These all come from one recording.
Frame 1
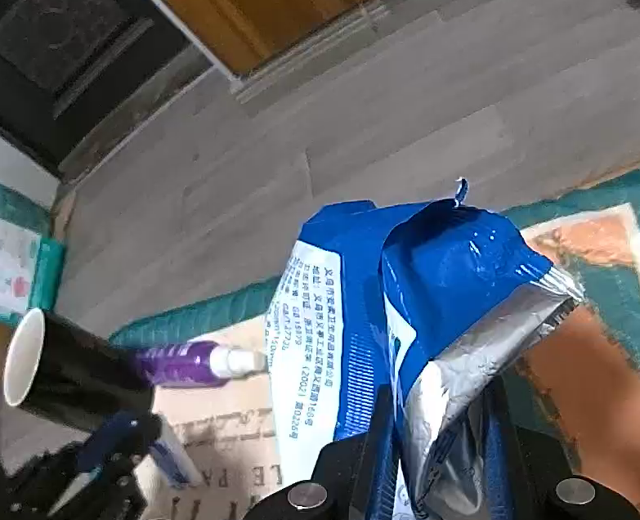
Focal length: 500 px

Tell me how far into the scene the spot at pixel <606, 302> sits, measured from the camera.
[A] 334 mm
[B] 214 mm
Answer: B
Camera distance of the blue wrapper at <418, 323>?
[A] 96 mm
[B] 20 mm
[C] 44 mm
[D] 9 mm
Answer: A
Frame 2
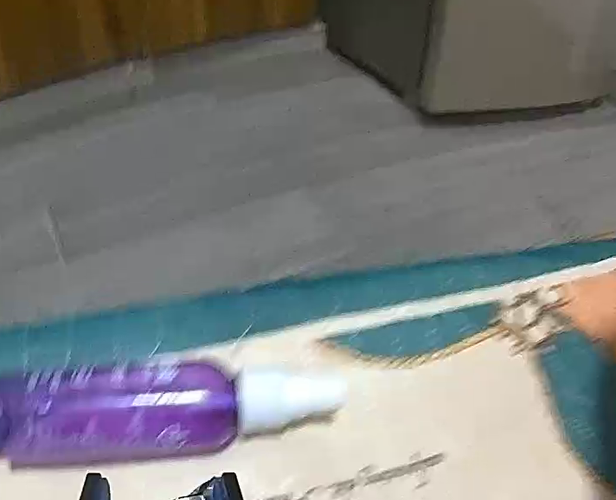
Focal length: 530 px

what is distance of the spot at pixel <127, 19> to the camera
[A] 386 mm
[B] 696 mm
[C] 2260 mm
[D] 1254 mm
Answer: B
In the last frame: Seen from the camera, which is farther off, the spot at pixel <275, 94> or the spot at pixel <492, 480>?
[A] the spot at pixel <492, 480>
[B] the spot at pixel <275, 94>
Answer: B
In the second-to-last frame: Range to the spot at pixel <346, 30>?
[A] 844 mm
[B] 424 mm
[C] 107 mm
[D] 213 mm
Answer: A
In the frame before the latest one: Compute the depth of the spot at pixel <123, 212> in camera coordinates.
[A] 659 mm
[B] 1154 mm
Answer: B
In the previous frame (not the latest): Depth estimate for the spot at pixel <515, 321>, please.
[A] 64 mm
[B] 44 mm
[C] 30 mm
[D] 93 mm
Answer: D
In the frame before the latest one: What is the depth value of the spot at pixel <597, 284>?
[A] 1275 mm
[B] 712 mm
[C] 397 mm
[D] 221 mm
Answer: D
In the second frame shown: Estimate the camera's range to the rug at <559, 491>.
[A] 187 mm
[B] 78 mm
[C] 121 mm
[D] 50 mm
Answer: A
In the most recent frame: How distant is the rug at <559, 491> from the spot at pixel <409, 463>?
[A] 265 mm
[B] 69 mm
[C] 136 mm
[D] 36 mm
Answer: B
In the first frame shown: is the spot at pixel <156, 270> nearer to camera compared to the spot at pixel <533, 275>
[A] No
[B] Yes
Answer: A
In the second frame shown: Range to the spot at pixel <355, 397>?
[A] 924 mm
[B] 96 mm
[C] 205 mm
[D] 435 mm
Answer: C
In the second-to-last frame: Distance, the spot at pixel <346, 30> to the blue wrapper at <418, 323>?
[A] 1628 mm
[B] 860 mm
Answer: B
